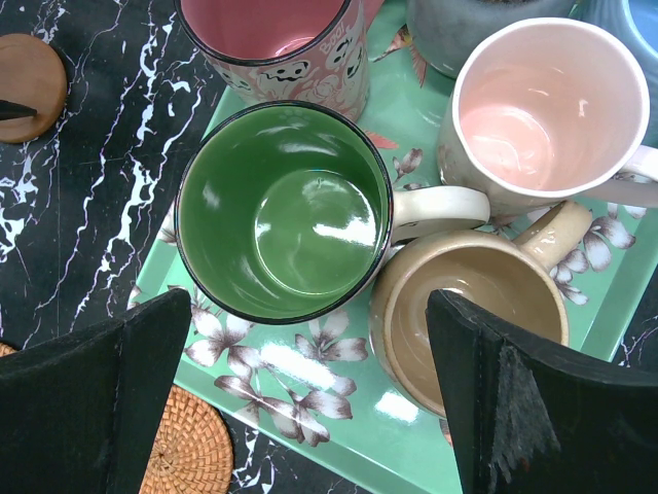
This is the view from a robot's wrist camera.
How far do I need to slide sideways to line up with the wicker coaster at column 190, row 460? Report lengths in centimeters. Roughly is fine. Don't use digits. left nine centimetres
State the distance between the gripper fingertips and the orange coaster at column 33, row 76. Report lengths in centimeters. Roughly is fine. Don't use digits. thirty-three centimetres
The green cup at column 286, row 221 within 30 centimetres of the fingers' ends? Answer yes or no. yes
Camera distance of the wicker coaster at column 190, row 460? Report lengths in centimeters. Roughly is fine. Don't use digits. twenty-nine centimetres
